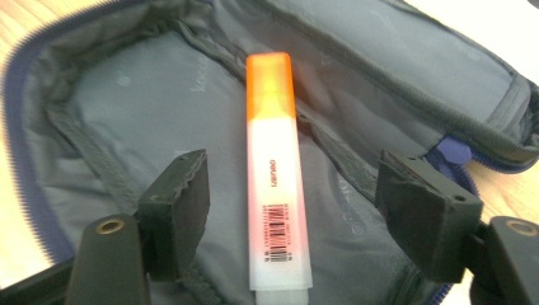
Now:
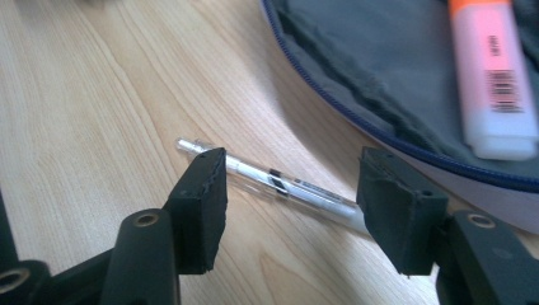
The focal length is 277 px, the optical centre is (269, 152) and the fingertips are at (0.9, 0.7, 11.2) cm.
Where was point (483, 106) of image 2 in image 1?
[258, 252]
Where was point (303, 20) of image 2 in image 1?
[99, 135]
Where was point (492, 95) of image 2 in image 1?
[266, 239]
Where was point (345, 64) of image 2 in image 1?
[139, 192]
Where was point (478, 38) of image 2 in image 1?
[262, 163]
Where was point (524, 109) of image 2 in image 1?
[293, 255]
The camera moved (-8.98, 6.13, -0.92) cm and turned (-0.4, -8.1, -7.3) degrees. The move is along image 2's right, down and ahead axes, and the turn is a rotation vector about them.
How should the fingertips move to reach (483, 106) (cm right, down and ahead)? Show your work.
Same point in image 1: (258, 252)
Lens distortion: small
With the camera's turn undone = (258, 252) rotated by (0.4, 8.1, 7.3) degrees = (285, 250)
Disparity in x = 285 - 483 = -198 px
Pixels from centre = 285 - 269 = 16 px
Depth = (focal length · move right - pixels from centre · move ahead) / disparity = (277 · (-8.98) - 16 · (-0.92)) / (-198) = (-2487.46 - (-14.72)) / (-198) = -2472.74 / (-198) = 12.5 cm
Right of the camera = (x - centre x) · depth / focal length = (483 - 269) · 12.5 / 277 = 9.7 cm
Down from the camera = (y - centre y) · depth / focal length = (106 - 152) · 12.5 / 277 = -2.1 cm
From the fingertips = (right, down, depth) - fingertips = (9.7, -2.1, 12.5) - (0.9, 0.7, 11.2) = (8.8, -2.8, 1.3) cm
Between the fingers? no
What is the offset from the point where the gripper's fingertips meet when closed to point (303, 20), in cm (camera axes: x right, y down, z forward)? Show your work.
Same point in image 1: (99, 135)
Lens distortion: small
With the camera's turn undone = (99, 135) rotated by (0.4, 8.1, 7.3) degrees = (152, 117)
Disparity in x = 152 - 303 = -151 px
Pixels from centre = 152 - 269 = -117 px
Depth = (focal length · move right - pixels from centre · move ahead) / disparity = (277 · (-8.98) - (-117) · (-0.92)) / (-151) = (-2487.46 - 107.64) / (-151) = -2595.1 / (-151) = 17.2 cm
Right of the camera = (x - centre x) · depth / focal length = (303 - 269) · 17.2 / 277 = 2.1 cm
Down from the camera = (y - centre y) · depth / focal length = (20 - 152) · 17.2 / 277 = -8.2 cm
From the fingertips = (right, down, depth) - fingertips = (2.1, -8.2, 17.2) - (0.9, 0.7, 11.2) = (1.2, -8.9, 6.0) cm
Between the fingers? no
